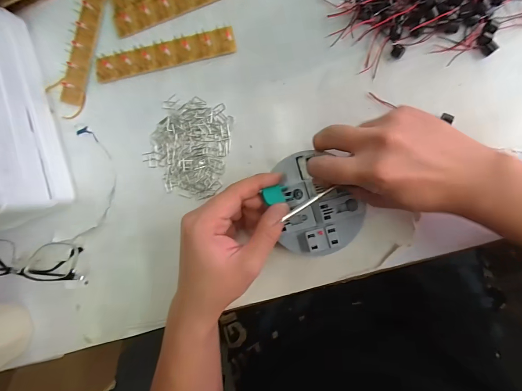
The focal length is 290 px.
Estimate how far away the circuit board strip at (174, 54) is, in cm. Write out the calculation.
Edge pixels: (96, 71), (234, 38)
Physical span ≈ 15.9 cm
Span in pixels = √((234 − 96)² + (71 − 38)²) = 142 px
Distance from the camera = focal length × physical span / span in pixels = 290 × 15.9 / 142 = 32.5 cm
